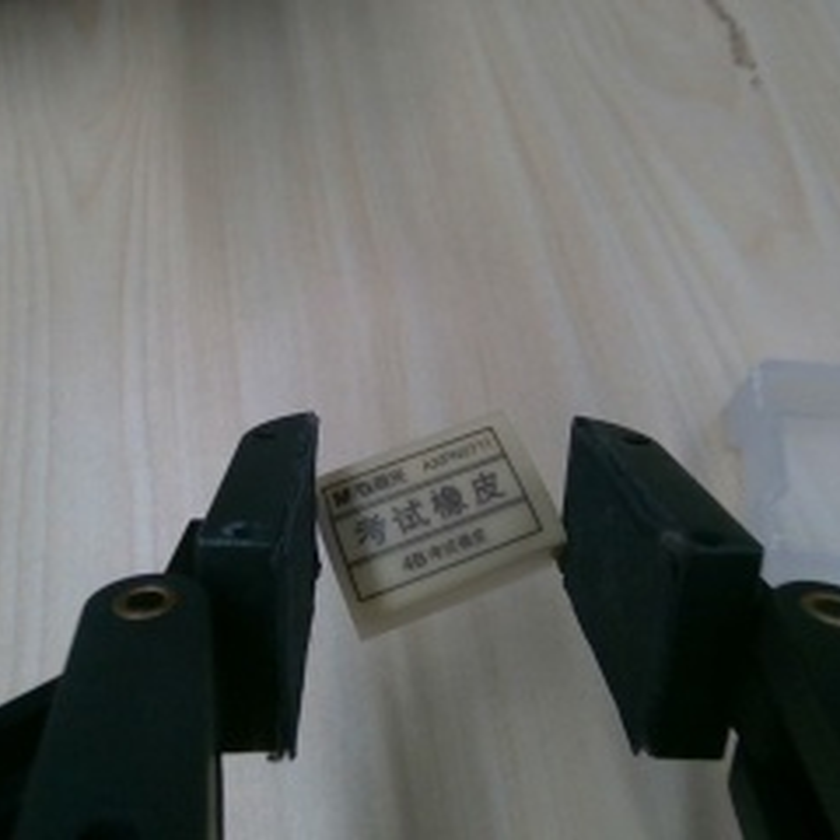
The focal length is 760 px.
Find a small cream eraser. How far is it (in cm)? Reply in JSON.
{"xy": [435, 516], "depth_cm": 8.9}
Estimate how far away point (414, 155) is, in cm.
21.3
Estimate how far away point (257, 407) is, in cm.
18.0
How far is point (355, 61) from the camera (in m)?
0.231
